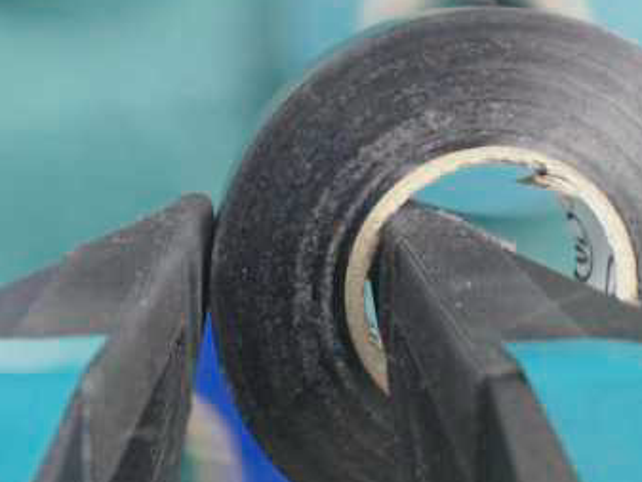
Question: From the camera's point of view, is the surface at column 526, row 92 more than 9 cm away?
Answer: Yep

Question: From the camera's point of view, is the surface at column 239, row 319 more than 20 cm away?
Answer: Nope

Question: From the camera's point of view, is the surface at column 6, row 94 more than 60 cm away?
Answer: Nope

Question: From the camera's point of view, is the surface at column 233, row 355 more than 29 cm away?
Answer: Nope

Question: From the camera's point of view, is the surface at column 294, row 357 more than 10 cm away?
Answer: Yep

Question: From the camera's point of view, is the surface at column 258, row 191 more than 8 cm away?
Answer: Yep

